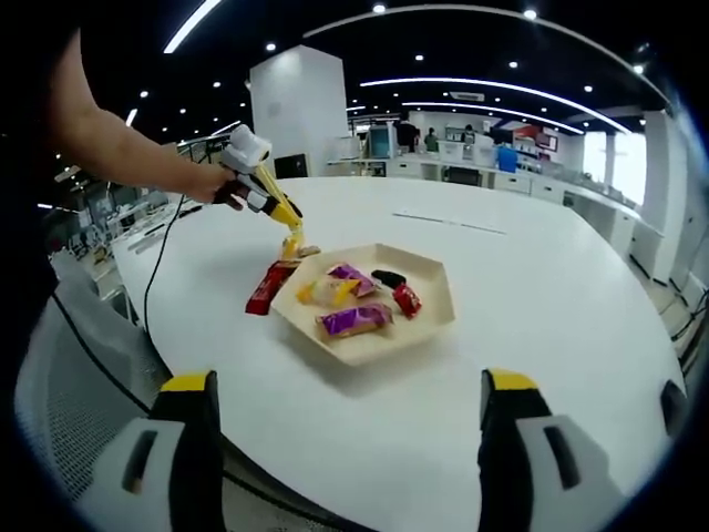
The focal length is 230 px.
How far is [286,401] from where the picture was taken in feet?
0.588

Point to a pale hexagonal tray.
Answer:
(427,327)

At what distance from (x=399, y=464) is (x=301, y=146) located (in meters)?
3.155

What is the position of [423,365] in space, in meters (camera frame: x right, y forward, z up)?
(0.070, 0.205, -0.091)

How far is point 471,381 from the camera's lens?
0.178 metres

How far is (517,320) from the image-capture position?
233 millimetres

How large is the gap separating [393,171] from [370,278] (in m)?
2.339

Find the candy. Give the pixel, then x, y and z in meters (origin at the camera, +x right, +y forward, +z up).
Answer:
(293, 245), at (-0.103, 0.401, 0.044)

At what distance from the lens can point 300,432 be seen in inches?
6.01

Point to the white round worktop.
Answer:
[555,288]

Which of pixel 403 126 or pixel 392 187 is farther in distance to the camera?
pixel 403 126

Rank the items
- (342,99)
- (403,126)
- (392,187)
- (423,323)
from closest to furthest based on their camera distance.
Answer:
(423,323)
(392,187)
(342,99)
(403,126)

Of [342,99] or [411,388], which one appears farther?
[342,99]

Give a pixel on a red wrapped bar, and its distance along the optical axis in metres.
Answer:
[264,290], 0.309 metres

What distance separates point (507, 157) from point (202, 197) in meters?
2.568

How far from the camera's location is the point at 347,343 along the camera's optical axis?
23.3 cm

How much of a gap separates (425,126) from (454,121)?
0.873 m

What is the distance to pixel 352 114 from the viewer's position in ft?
18.058

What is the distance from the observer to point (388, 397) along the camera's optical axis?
0.589 feet

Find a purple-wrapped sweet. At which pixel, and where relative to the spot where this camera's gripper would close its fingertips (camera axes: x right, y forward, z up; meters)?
(352, 321), offset (-0.010, 0.106, 0.003)

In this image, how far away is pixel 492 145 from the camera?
1.830 meters

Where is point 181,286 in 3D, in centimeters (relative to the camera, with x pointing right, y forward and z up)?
(-32.8, 36.1, -3.0)
